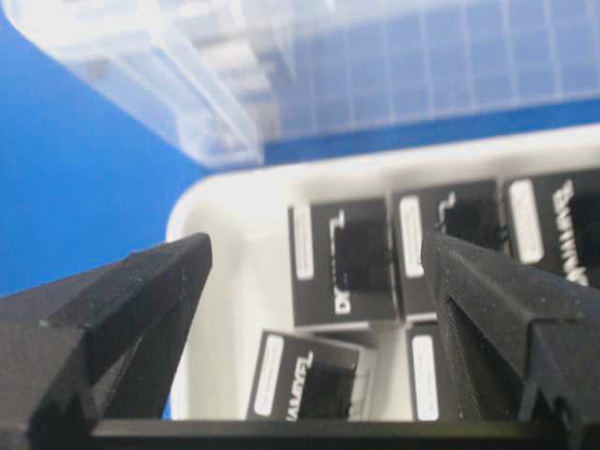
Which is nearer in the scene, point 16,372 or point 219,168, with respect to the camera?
point 16,372

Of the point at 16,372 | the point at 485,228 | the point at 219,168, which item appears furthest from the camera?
the point at 219,168

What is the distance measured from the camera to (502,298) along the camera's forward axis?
0.10 metres

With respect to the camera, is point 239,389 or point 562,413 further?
point 239,389

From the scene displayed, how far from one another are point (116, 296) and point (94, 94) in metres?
0.31

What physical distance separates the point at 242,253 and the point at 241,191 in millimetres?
40

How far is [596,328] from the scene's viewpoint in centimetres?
8.7

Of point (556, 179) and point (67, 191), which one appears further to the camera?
point (67, 191)

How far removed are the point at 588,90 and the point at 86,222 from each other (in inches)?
11.33

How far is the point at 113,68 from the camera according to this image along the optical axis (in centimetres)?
23.0

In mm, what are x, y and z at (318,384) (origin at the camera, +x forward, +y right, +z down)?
(264, 10, 66)

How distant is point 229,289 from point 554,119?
19.5cm

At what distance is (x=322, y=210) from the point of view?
0.28 m

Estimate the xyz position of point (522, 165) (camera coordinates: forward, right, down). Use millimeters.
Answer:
(290, 108, -32)

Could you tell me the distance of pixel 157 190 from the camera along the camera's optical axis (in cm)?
35.9

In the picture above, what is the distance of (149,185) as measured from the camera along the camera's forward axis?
360 millimetres

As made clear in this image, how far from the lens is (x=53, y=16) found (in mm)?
203

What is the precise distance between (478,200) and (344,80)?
0.271 ft

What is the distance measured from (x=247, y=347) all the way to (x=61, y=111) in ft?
0.63

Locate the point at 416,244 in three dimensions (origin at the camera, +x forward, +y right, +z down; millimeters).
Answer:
(269, 53, 5)

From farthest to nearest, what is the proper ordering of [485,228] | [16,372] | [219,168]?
[219,168], [485,228], [16,372]

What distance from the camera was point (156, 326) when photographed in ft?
0.42

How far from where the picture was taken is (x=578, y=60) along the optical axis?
11.20 inches
